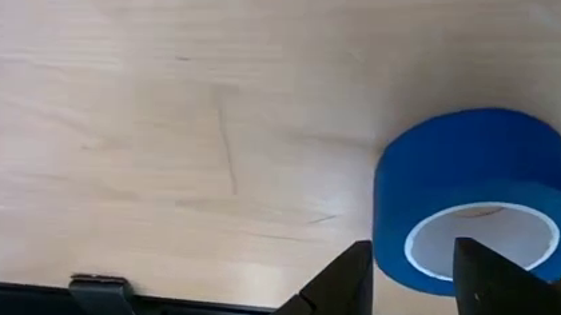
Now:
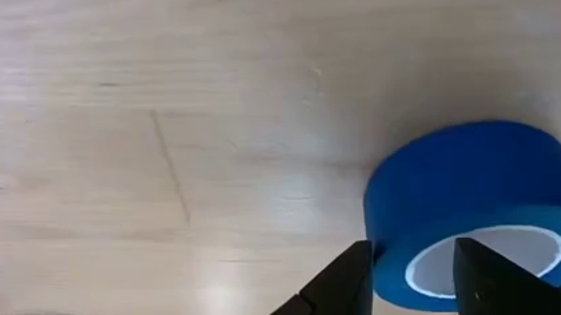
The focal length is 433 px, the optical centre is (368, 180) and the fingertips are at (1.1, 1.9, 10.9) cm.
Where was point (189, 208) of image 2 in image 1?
[236, 180]
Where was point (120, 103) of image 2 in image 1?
[194, 77]
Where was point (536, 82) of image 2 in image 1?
[547, 77]
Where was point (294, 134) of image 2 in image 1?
[329, 114]
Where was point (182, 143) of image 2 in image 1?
[237, 117]
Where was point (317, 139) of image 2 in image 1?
[346, 119]
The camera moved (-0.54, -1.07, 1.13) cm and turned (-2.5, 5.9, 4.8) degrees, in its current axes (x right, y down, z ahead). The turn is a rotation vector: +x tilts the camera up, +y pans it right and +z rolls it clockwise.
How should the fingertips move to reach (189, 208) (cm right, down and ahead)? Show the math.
Match in image 1: (236, 180)
Lens distortion: small
Without the rotation = (236, 180) rotated by (2.5, -5.9, -4.8) degrees = (185, 174)
Disparity in y = 174 − 208 = -34 px
Pixels from centre = 174 − 180 = -6 px
Depth = (focal length × move down − pixels from centre × move ahead) ÷ disparity = (433 × (-1.07) − (-6) × 1.13) ÷ (-34) = (-463.31 − (-6.78)) ÷ (-34) = -456.53 ÷ (-34) = 13.4 cm
Right of the camera = (x − centre x) × depth ÷ focal length = (189 − 368) × 13.4 ÷ 433 = -5.5 cm
Down from the camera = (y − centre y) × depth ÷ focal length = (208 − 180) × 13.4 ÷ 433 = 0.9 cm
Offset = (right, down, depth) − fingertips = (-5.5, 0.9, 13.4) − (1.1, 1.9, 10.9) = (-6.6, -1.0, 2.5) cm
Would closing now pinch that exact spot? no
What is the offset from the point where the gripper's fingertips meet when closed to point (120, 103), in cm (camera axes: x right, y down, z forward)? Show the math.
Match in image 1: (194, 77)
Lens distortion: small
Without the rotation = (194, 77) rotated by (2.5, -5.9, -4.8) degrees = (128, 69)
Disparity in y = 69 − 103 = -34 px
Pixels from centre = 69 − 180 = -111 px
Depth = (focal length × move down − pixels from centre × move ahead) ÷ disparity = (433 × (-1.07) − (-111) × 1.13) ÷ (-34) = (-463.31 − (-125.43)) ÷ (-34) = -337.88 ÷ (-34) = 9.9 cm
Right of the camera = (x − centre x) × depth ÷ focal length = (120 − 368) × 9.9 ÷ 433 = -5.7 cm
Down from the camera = (y − centre y) × depth ÷ focal length = (103 − 180) × 9.9 ÷ 433 = -1.8 cm
Offset = (right, down, depth) − fingertips = (-5.7, -1.8, 9.9) − (1.1, 1.9, 10.9) = (-6.8, -3.7, -1.0) cm
Would closing now pinch that exact spot? no
